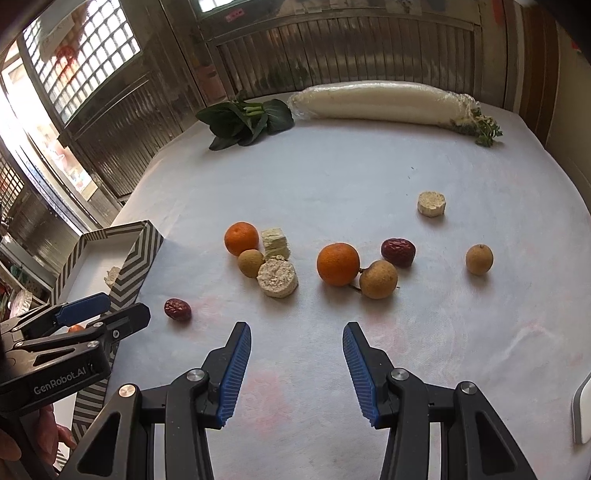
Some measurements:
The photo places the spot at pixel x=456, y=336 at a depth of 0.13 m.
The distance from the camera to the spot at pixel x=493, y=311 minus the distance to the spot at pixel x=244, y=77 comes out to -0.37 m.
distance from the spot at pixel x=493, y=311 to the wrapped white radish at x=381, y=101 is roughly 0.32 m
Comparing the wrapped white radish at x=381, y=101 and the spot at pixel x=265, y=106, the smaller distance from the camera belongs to the wrapped white radish at x=381, y=101.
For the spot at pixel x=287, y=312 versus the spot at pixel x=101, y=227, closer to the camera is the spot at pixel x=287, y=312.
